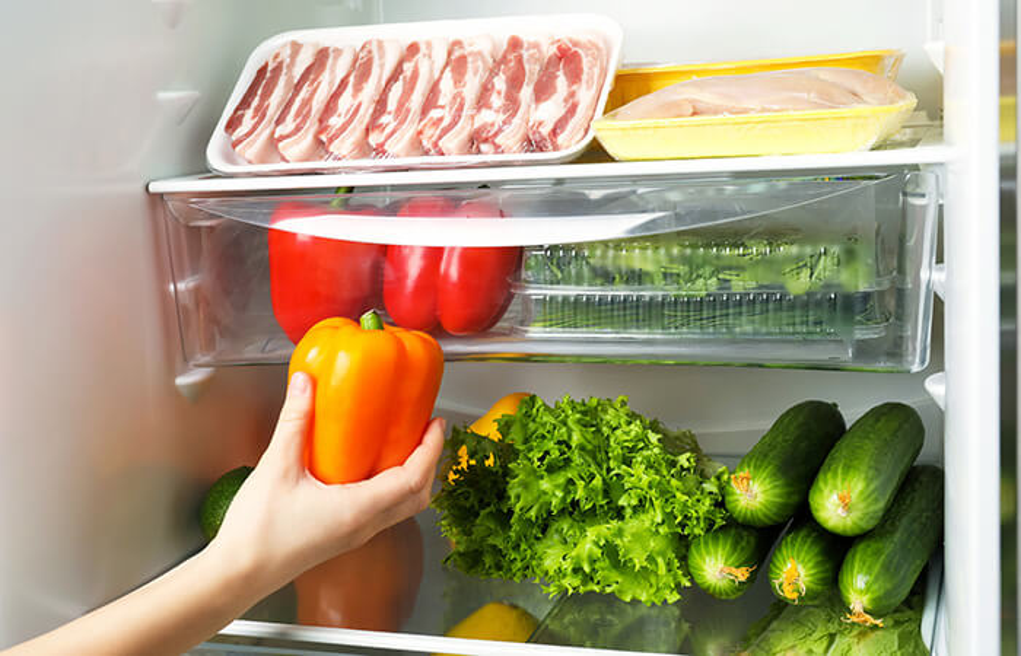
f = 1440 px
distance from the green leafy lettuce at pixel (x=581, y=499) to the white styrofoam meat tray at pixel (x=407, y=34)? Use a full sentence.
The distance separating the green leafy lettuce at pixel (x=581, y=499) and the white styrofoam meat tray at pixel (x=407, y=34) is roughly 34.7 cm.
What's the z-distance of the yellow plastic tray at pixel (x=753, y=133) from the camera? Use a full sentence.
Judging by eye, the yellow plastic tray at pixel (x=753, y=133) is 82.0 cm from the camera.
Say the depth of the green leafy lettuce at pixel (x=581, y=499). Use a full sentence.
Along the camera's viewing axis, the green leafy lettuce at pixel (x=581, y=499) is 85.6 cm out.
